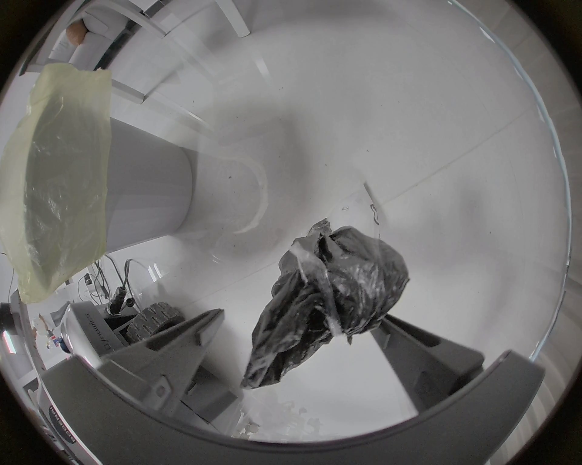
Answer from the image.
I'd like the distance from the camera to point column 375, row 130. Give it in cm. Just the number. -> 17.5
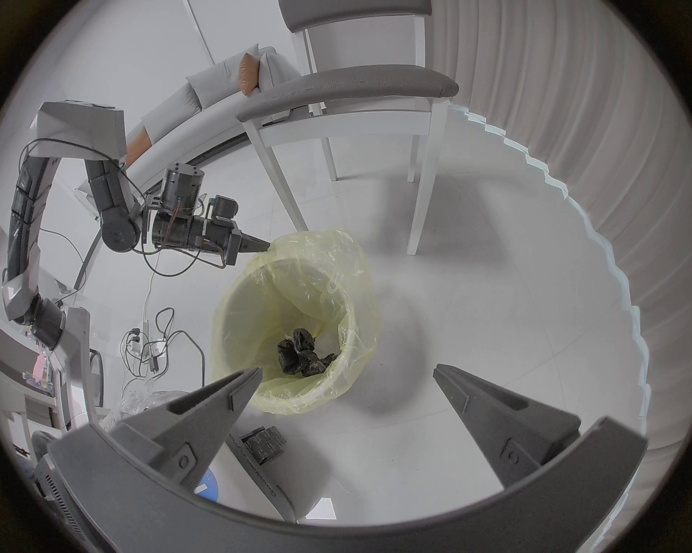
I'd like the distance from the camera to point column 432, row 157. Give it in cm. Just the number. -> 27.7
